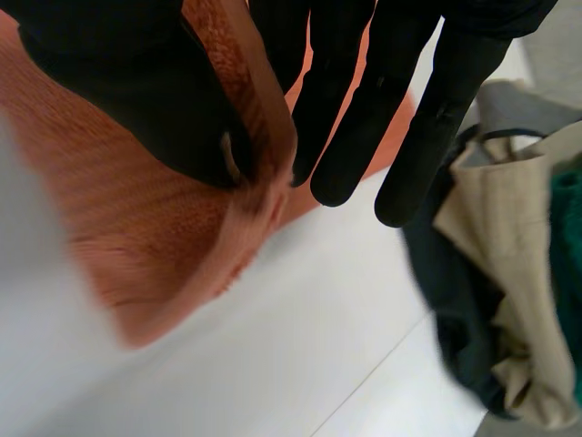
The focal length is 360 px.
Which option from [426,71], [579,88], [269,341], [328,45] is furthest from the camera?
[579,88]

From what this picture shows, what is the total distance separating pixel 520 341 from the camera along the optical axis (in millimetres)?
265

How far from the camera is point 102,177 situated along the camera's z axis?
152 mm

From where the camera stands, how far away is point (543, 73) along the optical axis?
0.553m

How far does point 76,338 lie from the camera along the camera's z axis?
0.146 m

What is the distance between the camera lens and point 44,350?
140 mm

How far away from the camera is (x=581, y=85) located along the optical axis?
1.725 ft

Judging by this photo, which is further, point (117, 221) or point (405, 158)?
point (117, 221)

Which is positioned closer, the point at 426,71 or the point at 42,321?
the point at 42,321

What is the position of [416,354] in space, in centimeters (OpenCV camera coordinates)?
(10.1, 10.9, 27.9)

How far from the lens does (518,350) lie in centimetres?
27.0

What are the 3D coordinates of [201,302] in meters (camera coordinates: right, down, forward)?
(-0.042, 0.043, 0.175)

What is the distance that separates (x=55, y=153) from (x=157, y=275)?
0.222 ft

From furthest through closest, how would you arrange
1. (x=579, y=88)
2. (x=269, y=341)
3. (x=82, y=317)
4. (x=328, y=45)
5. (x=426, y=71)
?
(x=579, y=88)
(x=426, y=71)
(x=269, y=341)
(x=82, y=317)
(x=328, y=45)

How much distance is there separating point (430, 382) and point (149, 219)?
0.834 ft

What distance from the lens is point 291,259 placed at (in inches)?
8.62

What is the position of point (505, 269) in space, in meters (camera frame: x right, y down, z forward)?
(0.137, 0.034, 0.224)

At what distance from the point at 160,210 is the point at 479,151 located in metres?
0.240

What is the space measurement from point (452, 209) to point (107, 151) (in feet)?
0.735

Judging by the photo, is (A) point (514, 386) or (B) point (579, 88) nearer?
(A) point (514, 386)

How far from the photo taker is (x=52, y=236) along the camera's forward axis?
14.7 cm

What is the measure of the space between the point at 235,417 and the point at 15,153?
0.159m

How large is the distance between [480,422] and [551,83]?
1.676 feet
